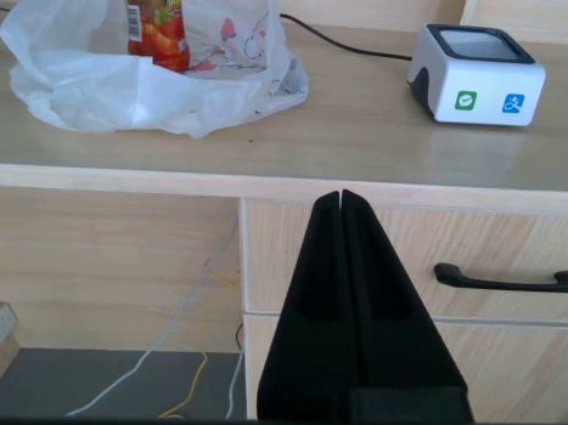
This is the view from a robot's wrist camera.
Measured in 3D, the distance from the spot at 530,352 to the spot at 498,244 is 17.6 centimetres.
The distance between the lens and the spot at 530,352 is 41.1 centimetres.
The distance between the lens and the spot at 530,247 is 32.6 centimetres.
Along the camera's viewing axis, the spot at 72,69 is 24.5 centimetres out.
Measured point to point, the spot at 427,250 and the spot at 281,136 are 15.7 centimetres apart.
